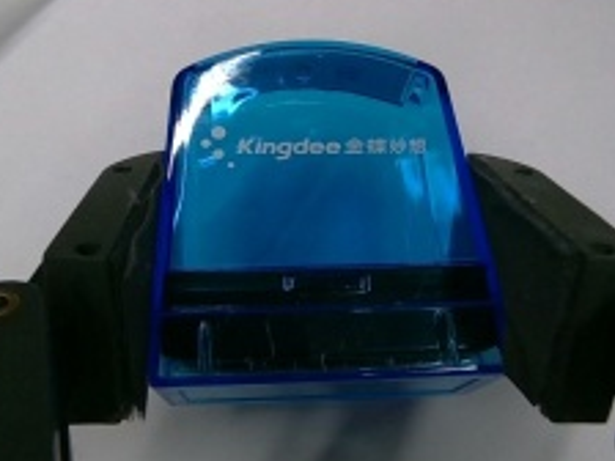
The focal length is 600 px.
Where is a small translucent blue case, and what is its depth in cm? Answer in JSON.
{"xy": [328, 294], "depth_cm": 8.5}
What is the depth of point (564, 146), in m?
0.138
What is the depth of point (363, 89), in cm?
10.1
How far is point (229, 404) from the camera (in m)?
0.113
